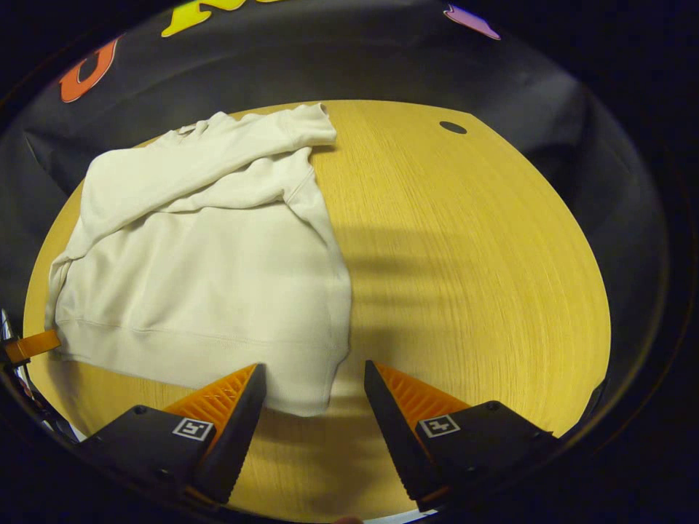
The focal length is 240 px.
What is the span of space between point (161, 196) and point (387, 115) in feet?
1.373

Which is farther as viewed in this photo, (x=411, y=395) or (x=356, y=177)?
(x=356, y=177)

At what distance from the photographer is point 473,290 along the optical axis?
0.195 meters

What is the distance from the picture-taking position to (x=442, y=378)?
0.508 ft

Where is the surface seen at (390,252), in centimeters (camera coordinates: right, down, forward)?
(3.8, -0.9, 21.1)

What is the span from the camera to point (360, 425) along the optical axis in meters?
0.133

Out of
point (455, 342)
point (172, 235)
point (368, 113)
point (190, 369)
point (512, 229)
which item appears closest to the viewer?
point (190, 369)

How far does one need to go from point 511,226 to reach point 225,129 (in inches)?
19.38

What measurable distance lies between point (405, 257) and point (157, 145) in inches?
21.61

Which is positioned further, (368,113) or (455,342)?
(368,113)

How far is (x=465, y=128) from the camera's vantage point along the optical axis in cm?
36.6

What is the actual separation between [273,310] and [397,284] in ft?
0.343

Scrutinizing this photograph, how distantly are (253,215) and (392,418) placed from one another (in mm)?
219

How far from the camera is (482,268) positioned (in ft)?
0.676

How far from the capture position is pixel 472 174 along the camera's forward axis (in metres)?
0.282

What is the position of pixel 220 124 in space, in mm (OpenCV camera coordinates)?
(-241, -317, 337)

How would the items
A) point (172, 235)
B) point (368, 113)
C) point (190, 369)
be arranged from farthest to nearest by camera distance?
point (368, 113) > point (172, 235) > point (190, 369)

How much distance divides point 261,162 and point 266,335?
22.6 centimetres

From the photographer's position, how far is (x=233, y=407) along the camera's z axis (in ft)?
0.266

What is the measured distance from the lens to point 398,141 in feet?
1.022

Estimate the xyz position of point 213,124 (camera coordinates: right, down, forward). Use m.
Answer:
(-0.266, -0.333, 0.343)

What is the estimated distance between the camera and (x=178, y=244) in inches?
7.53
